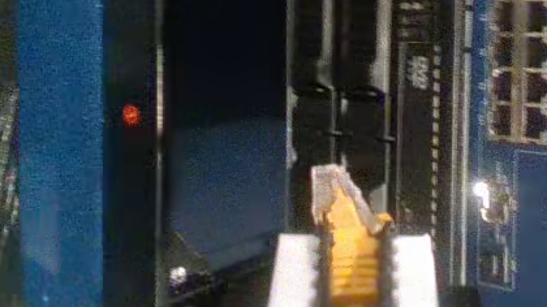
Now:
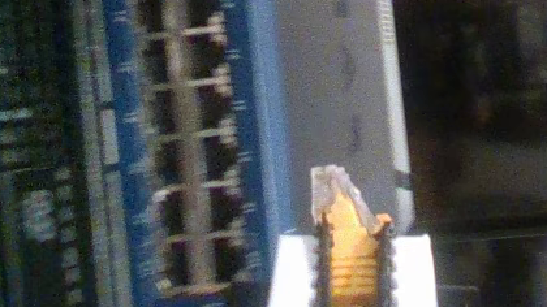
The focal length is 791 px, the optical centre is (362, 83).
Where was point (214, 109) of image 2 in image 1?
[540, 18]
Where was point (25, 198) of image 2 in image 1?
[412, 60]
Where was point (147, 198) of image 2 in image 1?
[487, 73]
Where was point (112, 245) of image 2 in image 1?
[462, 99]
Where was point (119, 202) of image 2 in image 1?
[469, 72]
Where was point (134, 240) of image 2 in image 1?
[476, 99]
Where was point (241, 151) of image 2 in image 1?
out of view
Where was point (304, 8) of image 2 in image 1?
out of view
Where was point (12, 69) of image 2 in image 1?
out of view
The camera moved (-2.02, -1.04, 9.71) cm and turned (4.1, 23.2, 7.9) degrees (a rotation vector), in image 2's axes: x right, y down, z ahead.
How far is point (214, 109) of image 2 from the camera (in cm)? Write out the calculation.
In image 1: (540, 18)
Lens distortion: small
With the camera's turn undone = (540, 18) rotated by (-4.1, -23.2, -7.9) degrees = (209, 74)
Parallax in y = 74 - 109 = -35 px
Pixels from centre = 74 - 83 = -9 px
Depth = (focal length * move down - pixels from centre * move ahead) / parallax = (791 * (-1.04) - (-9) * 9.71) / (-35) = (-822.64 - (-87.39)) / (-35) = -735.25 / (-35) = 21.0 cm
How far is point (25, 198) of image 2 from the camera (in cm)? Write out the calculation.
In image 1: (412, 60)
Lens distortion: small
With the camera's turn undone = (412, 60) rotated by (-4.1, -23.2, -7.9) degrees = (82, 134)
Parallax in y = 134 - 198 = -64 px
Pixels from centre = 134 - 83 = 51 px
Depth = (focal length * move down - pixels from centre * move ahead) / parallax = (791 * (-1.04) - 51 * 9.71) / (-64) = (-822.64 - 495.21) / (-64) = -1317.85 / (-64) = 20.6 cm
